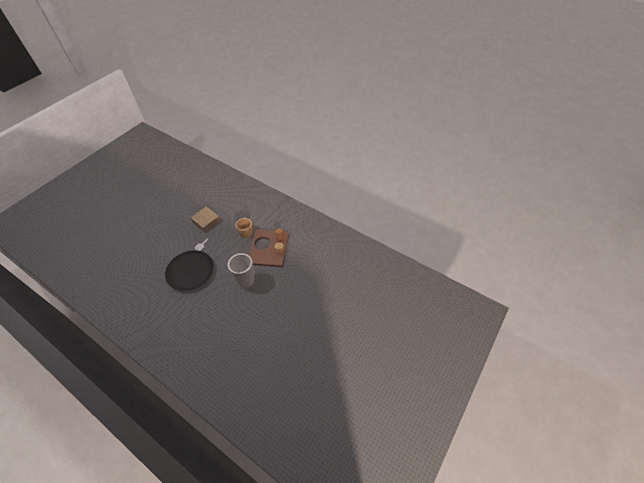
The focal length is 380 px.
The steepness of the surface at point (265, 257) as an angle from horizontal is 0 deg.
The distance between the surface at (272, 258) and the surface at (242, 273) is 155 millimeters.
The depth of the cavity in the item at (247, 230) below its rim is 41 millimeters.
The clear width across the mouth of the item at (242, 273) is 59 millimeters.
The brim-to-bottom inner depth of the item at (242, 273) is 97 millimeters.
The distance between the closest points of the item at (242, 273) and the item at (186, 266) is 76 millimeters.
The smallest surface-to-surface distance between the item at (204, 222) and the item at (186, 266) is 79 millimeters.
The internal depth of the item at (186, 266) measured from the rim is 12 millimeters.
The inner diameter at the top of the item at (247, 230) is 44 millimeters.
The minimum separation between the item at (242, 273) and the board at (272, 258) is 38 millimeters.
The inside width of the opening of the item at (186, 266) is 140 millimeters.
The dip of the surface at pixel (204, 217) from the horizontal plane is 1 deg.
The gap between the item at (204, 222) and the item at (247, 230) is 77 millimeters.
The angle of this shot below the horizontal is 53 deg.
